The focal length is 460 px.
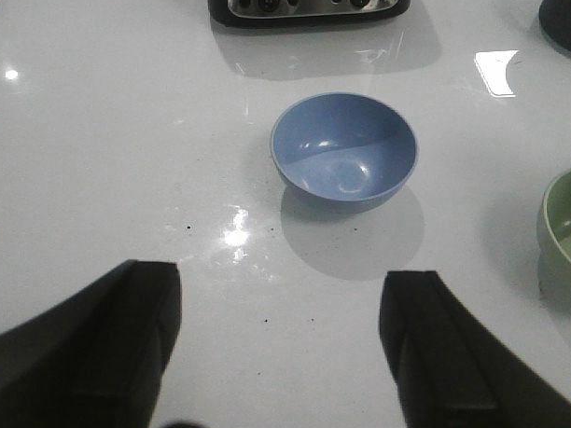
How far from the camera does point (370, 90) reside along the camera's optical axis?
1.761ft

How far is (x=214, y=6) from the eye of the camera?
0.579m

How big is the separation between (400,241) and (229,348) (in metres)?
0.178

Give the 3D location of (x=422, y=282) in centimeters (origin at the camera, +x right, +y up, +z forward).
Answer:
(3.1, -1.6, 10.6)

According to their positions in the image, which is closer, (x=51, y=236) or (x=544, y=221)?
(x=544, y=221)

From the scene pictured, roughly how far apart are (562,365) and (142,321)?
37.0 cm

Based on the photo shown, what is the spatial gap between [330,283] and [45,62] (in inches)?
18.17

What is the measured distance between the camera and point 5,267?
41.3 centimetres

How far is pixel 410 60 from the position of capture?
0.567m

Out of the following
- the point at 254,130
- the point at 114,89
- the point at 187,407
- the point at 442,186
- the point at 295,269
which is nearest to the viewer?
the point at 187,407

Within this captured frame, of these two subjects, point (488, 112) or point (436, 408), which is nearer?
point (436, 408)

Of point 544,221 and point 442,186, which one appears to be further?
point 442,186

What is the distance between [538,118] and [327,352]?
355 mm

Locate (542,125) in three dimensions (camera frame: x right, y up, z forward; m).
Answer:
(0.281, 0.097, 0.499)

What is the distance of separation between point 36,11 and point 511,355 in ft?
2.456

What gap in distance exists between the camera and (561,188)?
15.20 inches

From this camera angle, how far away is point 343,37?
59.6 centimetres

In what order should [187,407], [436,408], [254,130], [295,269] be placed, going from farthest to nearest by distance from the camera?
[254,130], [295,269], [187,407], [436,408]

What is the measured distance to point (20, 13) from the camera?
639 millimetres

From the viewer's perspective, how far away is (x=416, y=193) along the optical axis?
45.1 cm

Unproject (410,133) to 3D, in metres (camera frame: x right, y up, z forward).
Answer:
(0.115, 0.074, 0.421)

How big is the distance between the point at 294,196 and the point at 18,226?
0.262 m

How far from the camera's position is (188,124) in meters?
0.509
